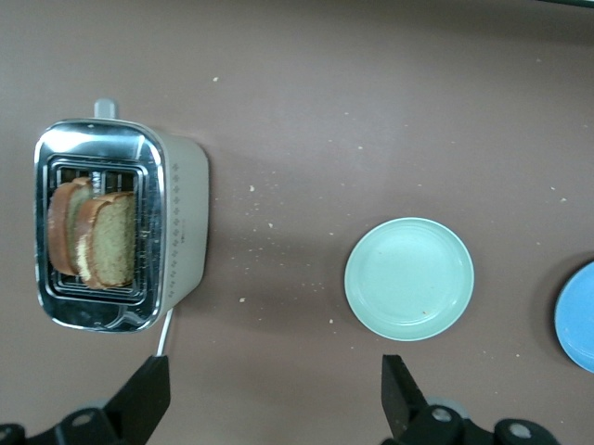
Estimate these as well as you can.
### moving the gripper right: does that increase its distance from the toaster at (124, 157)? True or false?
true

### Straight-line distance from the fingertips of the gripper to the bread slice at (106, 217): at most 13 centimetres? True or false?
false

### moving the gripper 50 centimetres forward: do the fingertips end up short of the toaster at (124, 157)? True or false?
false

